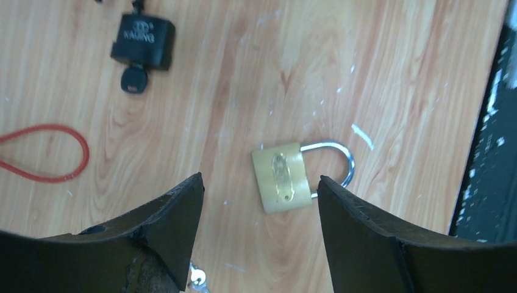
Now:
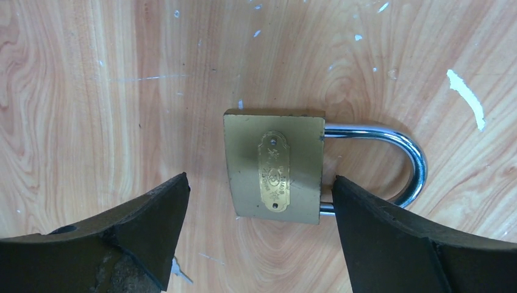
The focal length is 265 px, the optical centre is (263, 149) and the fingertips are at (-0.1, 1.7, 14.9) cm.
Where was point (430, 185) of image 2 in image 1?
[360, 181]
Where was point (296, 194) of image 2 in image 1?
[296, 186]
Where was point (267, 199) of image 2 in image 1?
[282, 193]
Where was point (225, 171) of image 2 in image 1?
[251, 187]
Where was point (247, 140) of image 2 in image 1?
[265, 162]
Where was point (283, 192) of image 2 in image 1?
[289, 186]
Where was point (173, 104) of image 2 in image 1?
[224, 148]
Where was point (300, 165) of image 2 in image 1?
[294, 169]
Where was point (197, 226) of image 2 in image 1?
[226, 237]
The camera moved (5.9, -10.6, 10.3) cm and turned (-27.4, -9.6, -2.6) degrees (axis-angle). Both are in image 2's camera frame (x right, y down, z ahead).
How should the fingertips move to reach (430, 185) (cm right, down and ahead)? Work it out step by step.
Same point in image 1: (360, 181)
Lens distortion: small
Without the rotation = (360, 181) rotated by (27.4, 9.6, 2.6) degrees = (424, 53)
Parallax in y = 53 - 185 = -132 px
Pixels from centre = 53 - 149 = -96 px
Depth = (focal length × move down - pixels from centre × move ahead) / parallax = (265 × (-10.6) - (-96) × 10.3) / (-132) = (-2809 - (-988.8)) / (-132) = -1820.2 / (-132) = 13.8 cm
Right of the camera = (x - centre x) × depth / focal length = (430 - 263) × 13.8 / 265 = 8.7 cm
Down from the camera = (y - centre y) × depth / focal length = (185 - 149) × 13.8 / 265 = 1.9 cm
Offset = (right, down, depth) - fingertips = (8.7, 1.9, 13.8) - (-0.1, 1.7, 14.9) = (8.8, 0.2, -1.1) cm
Between the fingers? no
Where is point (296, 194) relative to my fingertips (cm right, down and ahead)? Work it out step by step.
Same point in image 1: (296, 186)
Lens distortion: small
Without the rotation = (296, 186) rotated by (27.4, 9.6, 2.6) degrees = (347, 57)
Parallax in y = 57 - 194 = -137 px
Pixels from centre = 57 - 149 = -92 px
Depth = (focal length × move down - pixels from centre × move ahead) / parallax = (265 × (-10.6) - (-92) × 10.3) / (-137) = (-2809 - (-947.6)) / (-137) = -1861.4 / (-137) = 13.6 cm
Right of the camera = (x - centre x) × depth / focal length = (296 - 263) × 13.6 / 265 = 1.7 cm
Down from the camera = (y - centre y) × depth / focal length = (194 - 149) × 13.6 / 265 = 2.3 cm
Offset = (right, down, depth) - fingertips = (1.7, 2.3, 13.6) - (-0.1, 1.7, 14.9) = (1.8, 0.6, -1.3) cm
Between the fingers? yes
